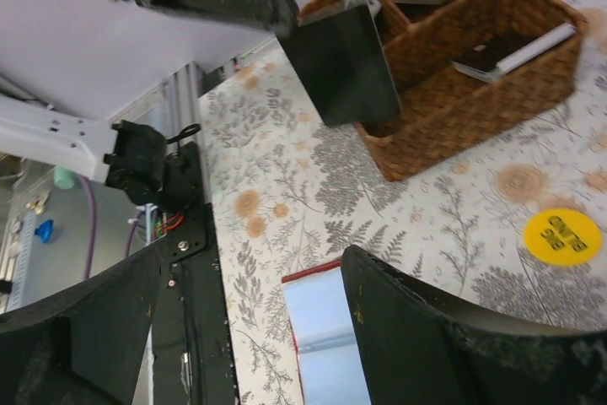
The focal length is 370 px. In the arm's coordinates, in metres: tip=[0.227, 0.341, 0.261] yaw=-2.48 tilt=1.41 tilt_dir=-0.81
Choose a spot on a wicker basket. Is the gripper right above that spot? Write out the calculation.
Wicker basket: pixel (459, 109)
Going straight down, the gripper lands at: (392, 338)
Gap right in the image ≈ 0.104 m
Gap up in the image ≈ 0.171 m
Image right, in the arm's axes = (cos(yaw), sin(yaw)) = (cos(-2.48), sin(-2.48)) = (-0.789, -0.614)
Image up, in the arm's axes = (-sin(yaw), cos(yaw)) = (0.614, -0.789)
Move = gap right × image right + gap up × image up = 0.104 × (-0.789, -0.614) + 0.171 × (0.614, -0.789) = (0.023, -0.199) m
New position = tip + move = (0.227, 0.341) + (0.023, -0.199) = (0.250, 0.142) m
Length of the move = √(0.023² + (-0.199)²) = 0.200 m
Lined up (within 0.02 m)? 0.200 ≥ 0.02, so no
